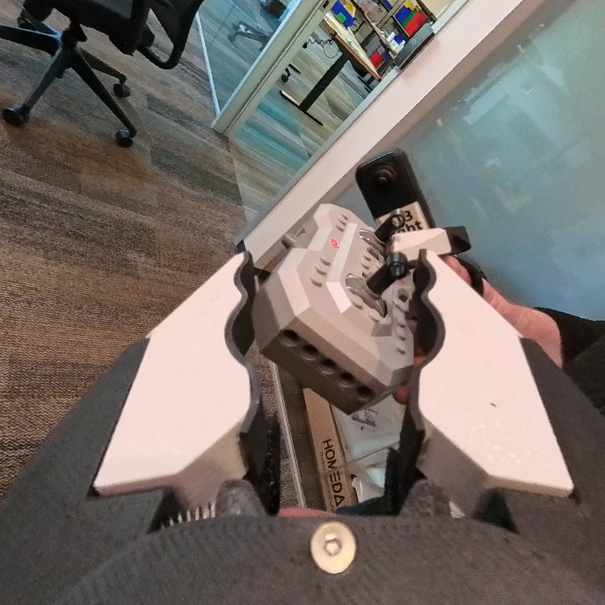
The camera sees the spot at (478, 210) at a depth of 1.042 m.
The grey brick-built control box at (325, 332) has a depth from the camera of 0.123 m.
The spot at (304, 219) lies at a distance from the grey brick-built control box at (325, 332) of about 1.462 m.
Measured point to point, the spot at (269, 310) and the spot at (456, 27) are 1.409 m apart.
The spot at (155, 218) sits 1.604 m from the camera.
The spot at (304, 219) appears at a camera distance of 1.539 m.
